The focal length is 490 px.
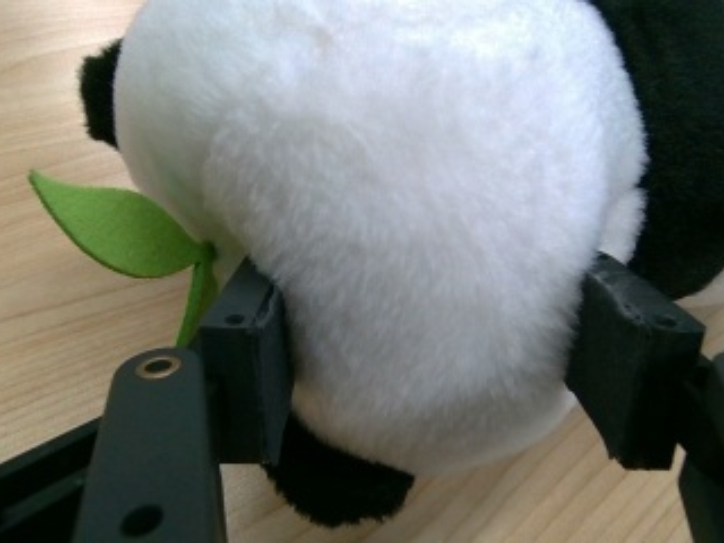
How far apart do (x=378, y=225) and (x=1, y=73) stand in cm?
22.1

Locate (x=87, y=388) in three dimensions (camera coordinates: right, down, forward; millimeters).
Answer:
(-80, 34, 145)

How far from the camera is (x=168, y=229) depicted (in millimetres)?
124

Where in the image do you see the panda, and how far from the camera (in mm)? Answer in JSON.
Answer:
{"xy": [406, 227], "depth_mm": 79}

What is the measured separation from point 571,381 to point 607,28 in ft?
0.244

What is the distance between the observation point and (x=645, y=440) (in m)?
0.072

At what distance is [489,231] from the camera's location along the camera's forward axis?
0.258 ft

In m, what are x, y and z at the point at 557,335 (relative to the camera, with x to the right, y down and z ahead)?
(0.035, 0.011, 0.086)

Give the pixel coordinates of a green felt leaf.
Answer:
[123, 227]

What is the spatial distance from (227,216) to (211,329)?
27mm

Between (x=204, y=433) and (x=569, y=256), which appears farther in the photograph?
(x=569, y=256)

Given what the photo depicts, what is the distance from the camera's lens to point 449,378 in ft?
0.277

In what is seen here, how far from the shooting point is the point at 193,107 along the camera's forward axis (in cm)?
8.7

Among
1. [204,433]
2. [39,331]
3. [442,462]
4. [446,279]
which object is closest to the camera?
[204,433]

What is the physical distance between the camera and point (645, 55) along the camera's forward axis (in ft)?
0.341

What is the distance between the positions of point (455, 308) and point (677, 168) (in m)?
0.070

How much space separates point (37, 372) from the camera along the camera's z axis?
145 mm

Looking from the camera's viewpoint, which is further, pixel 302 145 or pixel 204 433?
pixel 302 145

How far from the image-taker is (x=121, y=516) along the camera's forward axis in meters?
0.047
